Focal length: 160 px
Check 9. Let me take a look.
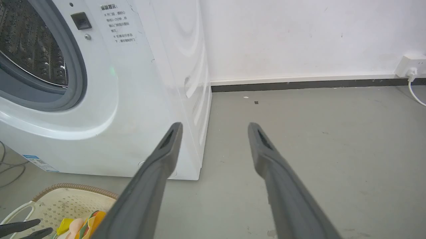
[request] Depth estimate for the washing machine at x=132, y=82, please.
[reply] Approximately 10.7 inches
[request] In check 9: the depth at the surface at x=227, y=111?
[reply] Approximately 30.5 inches
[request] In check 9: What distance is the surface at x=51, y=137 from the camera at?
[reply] Approximately 16.6 inches
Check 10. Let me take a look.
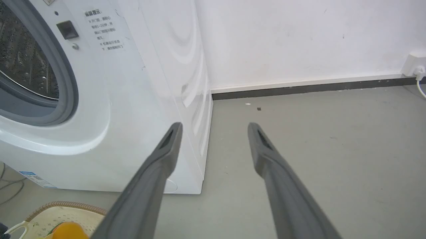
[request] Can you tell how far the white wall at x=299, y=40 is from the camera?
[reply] Approximately 25.4 inches
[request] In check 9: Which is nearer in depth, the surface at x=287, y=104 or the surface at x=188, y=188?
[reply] The surface at x=188, y=188
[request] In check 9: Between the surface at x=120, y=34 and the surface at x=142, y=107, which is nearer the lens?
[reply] The surface at x=120, y=34
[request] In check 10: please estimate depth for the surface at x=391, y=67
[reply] Approximately 26.7 inches
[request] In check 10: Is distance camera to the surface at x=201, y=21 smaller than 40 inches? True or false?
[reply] True
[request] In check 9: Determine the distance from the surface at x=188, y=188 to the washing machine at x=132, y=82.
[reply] Approximately 15.3 inches
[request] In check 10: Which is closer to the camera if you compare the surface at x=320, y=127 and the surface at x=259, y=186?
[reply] The surface at x=259, y=186
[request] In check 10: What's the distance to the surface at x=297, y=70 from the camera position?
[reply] Approximately 28.5 inches
